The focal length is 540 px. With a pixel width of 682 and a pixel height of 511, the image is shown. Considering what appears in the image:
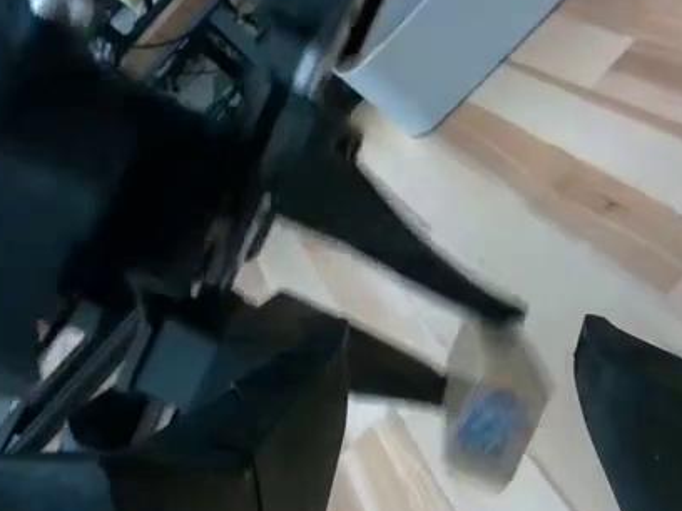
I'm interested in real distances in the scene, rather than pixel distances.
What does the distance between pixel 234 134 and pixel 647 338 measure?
19.5cm

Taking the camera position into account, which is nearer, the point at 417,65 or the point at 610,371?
the point at 610,371

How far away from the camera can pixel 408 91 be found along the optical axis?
0.395 metres

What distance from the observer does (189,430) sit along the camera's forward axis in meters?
0.066

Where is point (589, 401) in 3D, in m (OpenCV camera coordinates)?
(0.045, 0.026, 0.093)

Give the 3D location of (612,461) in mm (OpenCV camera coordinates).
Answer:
(45, 34, 84)

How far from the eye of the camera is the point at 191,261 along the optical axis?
0.467 feet

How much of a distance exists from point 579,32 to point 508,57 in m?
0.057

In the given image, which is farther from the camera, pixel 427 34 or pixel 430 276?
pixel 427 34

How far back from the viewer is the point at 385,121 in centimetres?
48.5

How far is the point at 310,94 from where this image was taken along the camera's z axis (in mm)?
138

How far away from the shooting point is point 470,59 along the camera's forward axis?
15.71 inches

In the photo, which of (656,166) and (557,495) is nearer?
(557,495)

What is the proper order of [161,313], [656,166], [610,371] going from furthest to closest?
[656,166] → [161,313] → [610,371]

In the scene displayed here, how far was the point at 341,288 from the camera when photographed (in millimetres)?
399

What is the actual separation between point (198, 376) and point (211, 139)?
0.060m

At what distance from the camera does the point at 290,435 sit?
72 mm

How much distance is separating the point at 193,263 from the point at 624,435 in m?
0.106

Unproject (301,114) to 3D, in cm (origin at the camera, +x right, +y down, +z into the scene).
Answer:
(-0.9, -3.5, 13.4)

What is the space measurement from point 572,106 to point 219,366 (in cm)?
28.9

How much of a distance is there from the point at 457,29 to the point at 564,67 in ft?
0.268

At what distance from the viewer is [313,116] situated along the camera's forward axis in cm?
13.4

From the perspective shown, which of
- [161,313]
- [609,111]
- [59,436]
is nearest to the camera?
[161,313]
